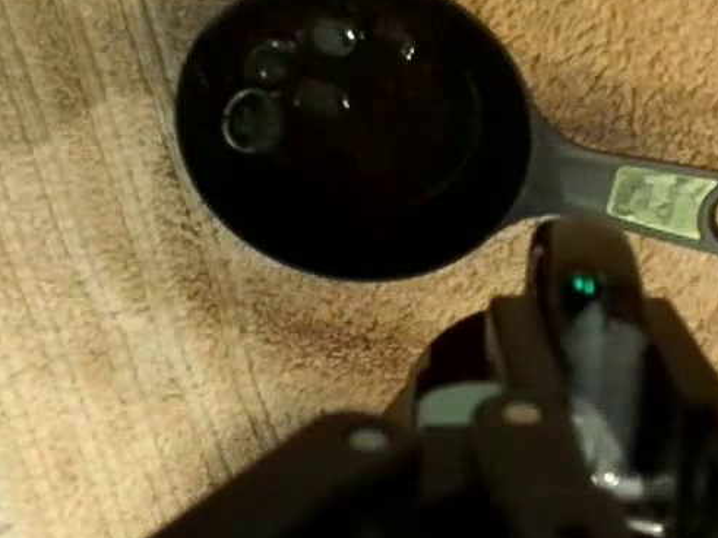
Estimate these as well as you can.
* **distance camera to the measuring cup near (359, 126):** 12.0 inches
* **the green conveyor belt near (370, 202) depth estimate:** no green conveyor belt in view
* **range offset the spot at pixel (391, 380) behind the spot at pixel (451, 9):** 2.2 inches
